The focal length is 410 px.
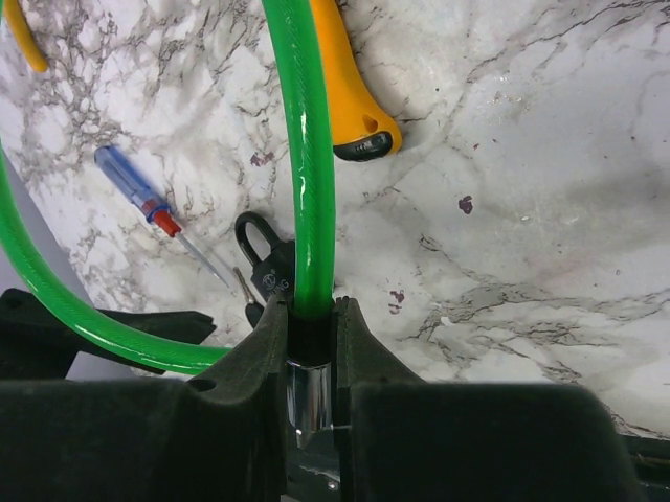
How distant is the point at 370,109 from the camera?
199 millimetres

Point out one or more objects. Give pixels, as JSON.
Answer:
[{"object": "green cable", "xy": [305, 157]}]

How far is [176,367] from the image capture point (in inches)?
6.23

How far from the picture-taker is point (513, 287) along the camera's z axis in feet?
0.699

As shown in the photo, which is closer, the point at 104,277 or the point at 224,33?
the point at 224,33

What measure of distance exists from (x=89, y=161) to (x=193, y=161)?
0.639ft

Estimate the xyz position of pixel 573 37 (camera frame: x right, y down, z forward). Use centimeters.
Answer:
(9.0, -8.3, 15.5)

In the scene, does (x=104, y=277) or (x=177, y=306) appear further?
(x=104, y=277)

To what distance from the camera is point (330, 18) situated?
0.195 metres

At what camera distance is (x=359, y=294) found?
283 mm

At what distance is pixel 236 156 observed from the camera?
0.982 ft

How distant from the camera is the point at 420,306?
0.840ft

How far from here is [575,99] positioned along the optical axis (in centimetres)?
16.3

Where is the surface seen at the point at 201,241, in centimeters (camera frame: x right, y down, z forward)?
(-12.6, -1.2, 37.7)

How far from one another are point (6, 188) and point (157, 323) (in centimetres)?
9.5

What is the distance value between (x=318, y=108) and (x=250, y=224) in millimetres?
219

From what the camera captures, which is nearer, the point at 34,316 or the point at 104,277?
the point at 34,316

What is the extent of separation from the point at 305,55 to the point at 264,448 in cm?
9.5
